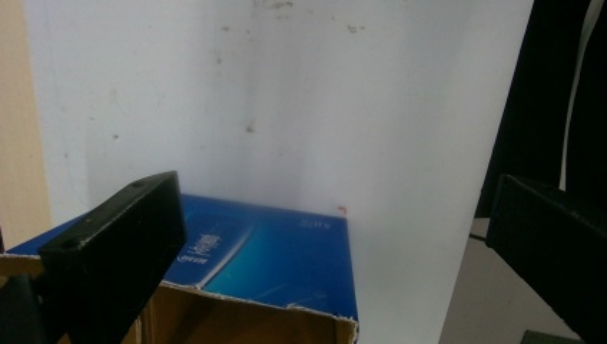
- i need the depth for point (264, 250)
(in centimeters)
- 26.2 cm
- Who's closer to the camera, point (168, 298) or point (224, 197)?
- point (168, 298)
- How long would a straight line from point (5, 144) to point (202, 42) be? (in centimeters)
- 27.0 cm
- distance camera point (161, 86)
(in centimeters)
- 33.0 cm
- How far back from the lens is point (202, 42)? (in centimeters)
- 31.5 cm
